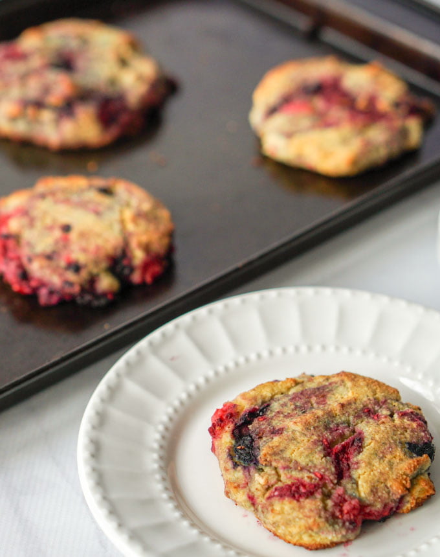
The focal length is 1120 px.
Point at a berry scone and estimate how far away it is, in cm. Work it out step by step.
Pixel: (323, 455)
Endpoints: (213, 451), (432, 459)
Apparent size = √((432 - 213)² + (459 - 451)²) = 219 px
True size ≈ 8.0 cm
Distance from the camera = focal length × true size / apparent size = 1120 × 8.0 / 219 = 40.9 cm
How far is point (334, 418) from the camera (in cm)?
42.1
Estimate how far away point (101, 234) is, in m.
0.54
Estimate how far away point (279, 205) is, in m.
0.59
